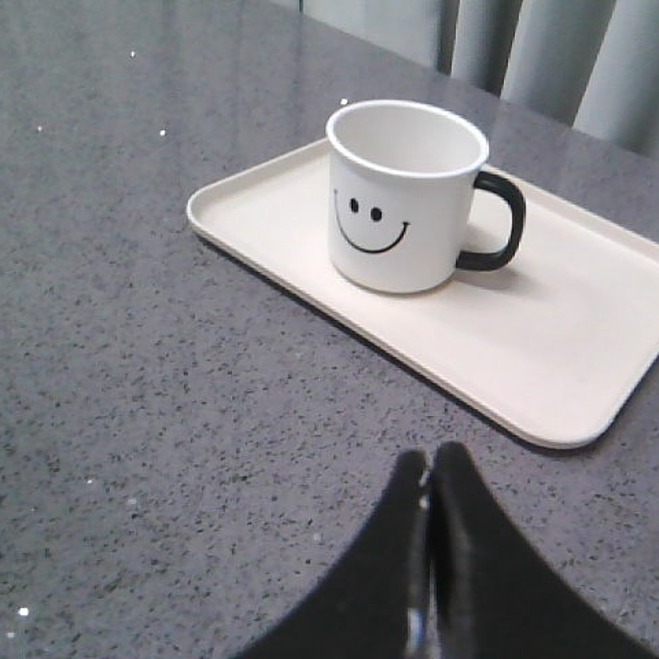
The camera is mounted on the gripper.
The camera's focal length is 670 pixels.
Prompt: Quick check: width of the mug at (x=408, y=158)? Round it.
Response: 4 in.

